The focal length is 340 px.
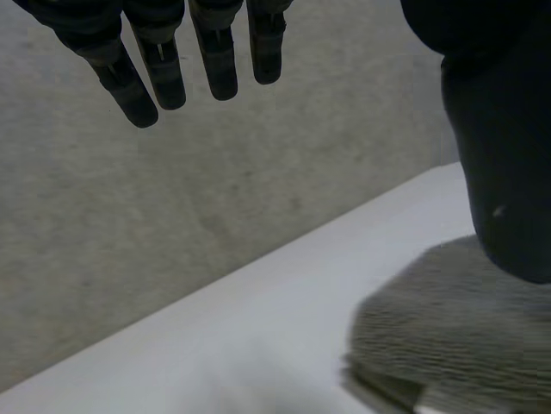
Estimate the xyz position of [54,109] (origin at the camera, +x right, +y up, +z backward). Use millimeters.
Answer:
(-364, 164, -550)

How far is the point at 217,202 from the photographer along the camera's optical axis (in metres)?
0.663

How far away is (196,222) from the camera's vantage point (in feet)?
2.119

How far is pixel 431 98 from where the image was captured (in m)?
0.912

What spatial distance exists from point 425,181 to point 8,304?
84.5cm

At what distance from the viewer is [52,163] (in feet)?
1.797

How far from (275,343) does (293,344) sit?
0.024 metres

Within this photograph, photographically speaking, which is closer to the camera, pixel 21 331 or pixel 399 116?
pixel 21 331

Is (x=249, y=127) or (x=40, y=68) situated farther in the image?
(x=249, y=127)

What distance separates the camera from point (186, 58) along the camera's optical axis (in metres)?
0.641

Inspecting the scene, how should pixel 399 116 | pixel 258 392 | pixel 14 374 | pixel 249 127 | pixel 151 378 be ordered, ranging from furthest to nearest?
pixel 399 116 → pixel 249 127 → pixel 14 374 → pixel 151 378 → pixel 258 392

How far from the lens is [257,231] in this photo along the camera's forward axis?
69.7 cm

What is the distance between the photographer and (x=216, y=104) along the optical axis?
664 mm

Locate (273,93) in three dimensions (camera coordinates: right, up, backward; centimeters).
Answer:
(-0.6, 24.6, -71.5)

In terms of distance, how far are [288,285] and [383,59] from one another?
2.127ft

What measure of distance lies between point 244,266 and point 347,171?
0.329 metres

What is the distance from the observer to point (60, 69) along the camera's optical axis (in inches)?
21.83
